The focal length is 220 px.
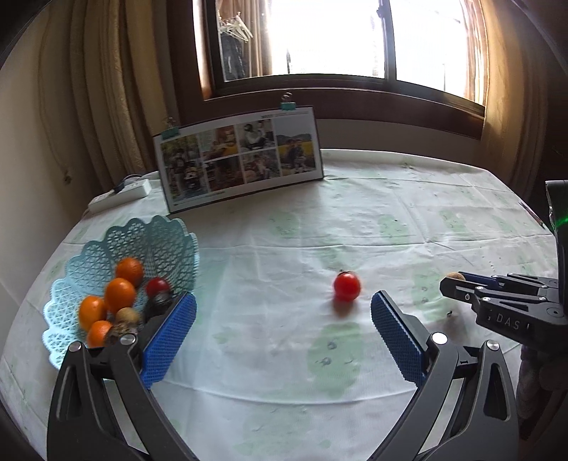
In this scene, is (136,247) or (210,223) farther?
(210,223)

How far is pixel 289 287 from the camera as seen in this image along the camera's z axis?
216 millimetres

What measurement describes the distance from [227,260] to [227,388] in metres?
0.15

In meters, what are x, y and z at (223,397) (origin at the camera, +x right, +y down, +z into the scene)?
(-0.046, 0.128, 0.130)

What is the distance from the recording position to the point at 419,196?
33.5 centimetres

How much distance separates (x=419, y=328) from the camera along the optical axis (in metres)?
0.07

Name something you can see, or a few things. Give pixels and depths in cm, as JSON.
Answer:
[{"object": "clipped photo board", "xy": [239, 160], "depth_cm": 35.4}, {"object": "brown fruit", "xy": [455, 275], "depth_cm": 15.9}, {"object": "white power strip", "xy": [120, 195], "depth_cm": 40.3}, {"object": "light blue lattice basket", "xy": [106, 248], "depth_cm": 22.6}]

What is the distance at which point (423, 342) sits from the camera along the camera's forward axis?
0.06 m

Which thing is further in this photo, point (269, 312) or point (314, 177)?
point (314, 177)

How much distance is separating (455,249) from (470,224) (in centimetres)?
9.4

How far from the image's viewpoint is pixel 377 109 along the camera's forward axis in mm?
633

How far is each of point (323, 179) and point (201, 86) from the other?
60.1 centimetres

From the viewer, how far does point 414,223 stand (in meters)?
0.28

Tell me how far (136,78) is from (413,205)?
0.87 m

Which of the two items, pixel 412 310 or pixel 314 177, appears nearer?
pixel 412 310

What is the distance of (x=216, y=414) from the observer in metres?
0.12

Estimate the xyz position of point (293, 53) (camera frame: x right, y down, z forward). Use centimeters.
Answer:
(4.6, -75.5, 68.9)

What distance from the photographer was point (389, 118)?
646 millimetres
